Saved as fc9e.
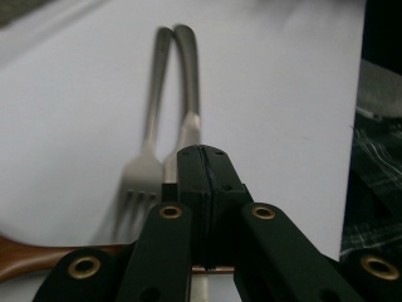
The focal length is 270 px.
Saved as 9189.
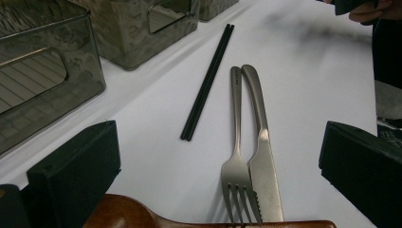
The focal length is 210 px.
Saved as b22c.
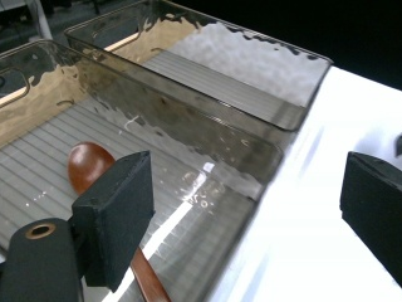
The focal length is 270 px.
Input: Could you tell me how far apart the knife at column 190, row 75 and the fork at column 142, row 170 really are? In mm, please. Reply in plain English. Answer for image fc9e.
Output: From the knife at column 190, row 75 to the fork at column 142, row 170 it is 88 millimeters.
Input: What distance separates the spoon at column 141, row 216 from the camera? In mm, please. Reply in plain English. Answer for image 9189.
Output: From the lens, the spoon at column 141, row 216 is about 126 millimeters away.
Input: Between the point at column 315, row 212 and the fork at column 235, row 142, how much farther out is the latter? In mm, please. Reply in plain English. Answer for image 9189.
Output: The depth gap between the point at column 315, row 212 and the farther fork at column 235, row 142 is 33 millimeters.
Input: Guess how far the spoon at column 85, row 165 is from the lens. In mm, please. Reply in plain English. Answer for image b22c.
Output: The distance between the lens and the spoon at column 85, row 165 is 246 millimeters.
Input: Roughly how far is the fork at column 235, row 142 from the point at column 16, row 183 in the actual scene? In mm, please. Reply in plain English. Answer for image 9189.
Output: The direct distance between the fork at column 235, row 142 and the point at column 16, row 183 works out to 164 millimeters.
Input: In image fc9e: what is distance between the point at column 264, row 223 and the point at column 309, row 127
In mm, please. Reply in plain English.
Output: Going straight from the point at column 264, row 223 to the point at column 309, row 127 covers 153 millimeters.
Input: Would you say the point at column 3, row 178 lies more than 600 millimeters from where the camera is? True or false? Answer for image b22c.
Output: False
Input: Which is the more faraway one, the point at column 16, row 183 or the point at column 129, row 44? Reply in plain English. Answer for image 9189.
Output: From the camera's viewpoint, the farther of the point at column 16, row 183 and the point at column 129, row 44 is the point at column 129, row 44.
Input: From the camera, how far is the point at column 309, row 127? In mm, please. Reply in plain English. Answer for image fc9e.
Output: The image puts the point at column 309, row 127 at a depth of 205 millimeters.
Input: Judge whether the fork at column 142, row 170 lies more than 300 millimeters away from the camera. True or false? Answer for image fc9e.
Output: False
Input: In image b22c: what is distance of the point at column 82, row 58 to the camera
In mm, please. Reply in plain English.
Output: The point at column 82, row 58 sits 277 millimeters from the camera.
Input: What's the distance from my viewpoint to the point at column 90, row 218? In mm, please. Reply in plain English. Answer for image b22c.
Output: Relative to the camera, the point at column 90, row 218 sits at a depth of 65 millimeters.
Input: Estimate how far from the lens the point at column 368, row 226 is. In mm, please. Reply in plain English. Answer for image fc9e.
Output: Seen from the camera, the point at column 368, row 226 lies at a depth of 253 millimeters.
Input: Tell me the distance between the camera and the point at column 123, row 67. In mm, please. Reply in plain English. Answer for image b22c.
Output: Along the camera's viewing axis, the point at column 123, row 67 is 270 millimeters out.
